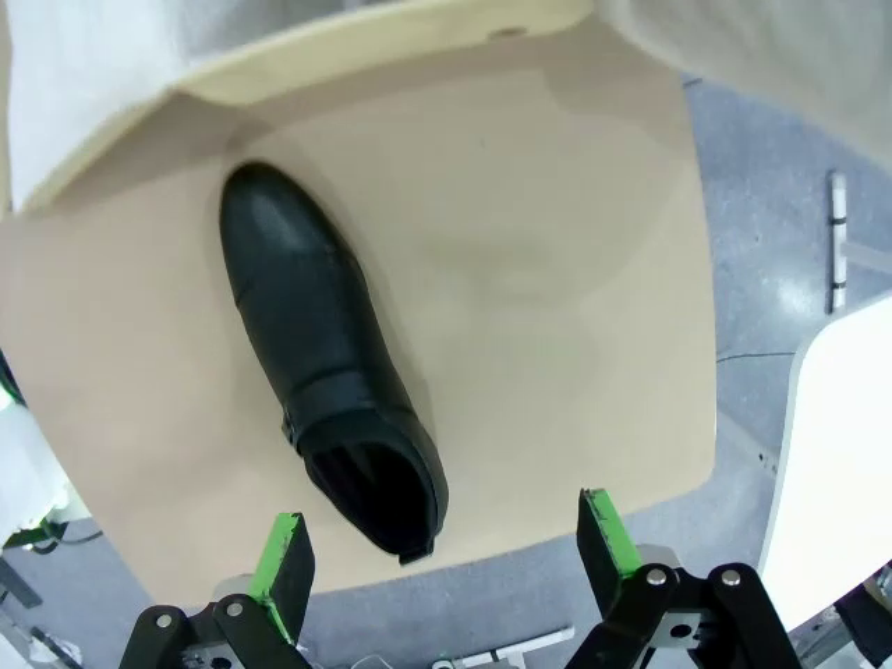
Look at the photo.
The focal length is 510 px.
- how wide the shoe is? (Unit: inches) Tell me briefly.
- 2.9 inches
